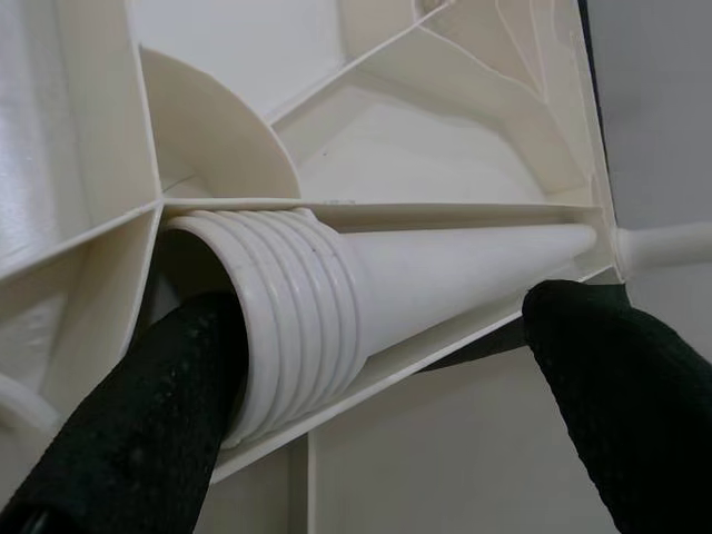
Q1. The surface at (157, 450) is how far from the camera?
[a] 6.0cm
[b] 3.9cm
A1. [a]

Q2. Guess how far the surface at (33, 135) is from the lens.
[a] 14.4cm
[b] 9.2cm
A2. [b]

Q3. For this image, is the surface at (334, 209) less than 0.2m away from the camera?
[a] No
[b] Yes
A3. [b]

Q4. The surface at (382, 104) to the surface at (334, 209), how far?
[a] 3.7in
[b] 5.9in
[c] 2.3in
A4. [c]

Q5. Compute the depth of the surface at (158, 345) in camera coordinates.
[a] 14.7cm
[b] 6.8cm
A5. [b]

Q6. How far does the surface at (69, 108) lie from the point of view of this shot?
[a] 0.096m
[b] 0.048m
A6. [a]

